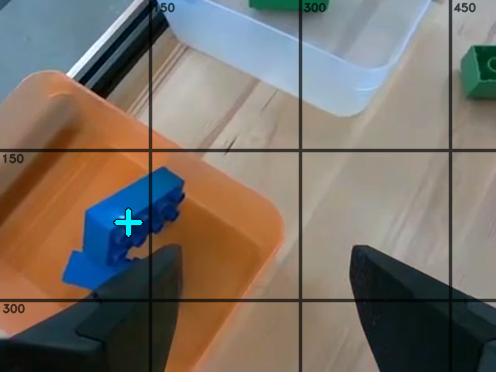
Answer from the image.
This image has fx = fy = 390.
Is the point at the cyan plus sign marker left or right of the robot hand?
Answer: left
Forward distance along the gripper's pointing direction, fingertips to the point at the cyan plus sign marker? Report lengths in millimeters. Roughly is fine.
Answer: 100 millimeters
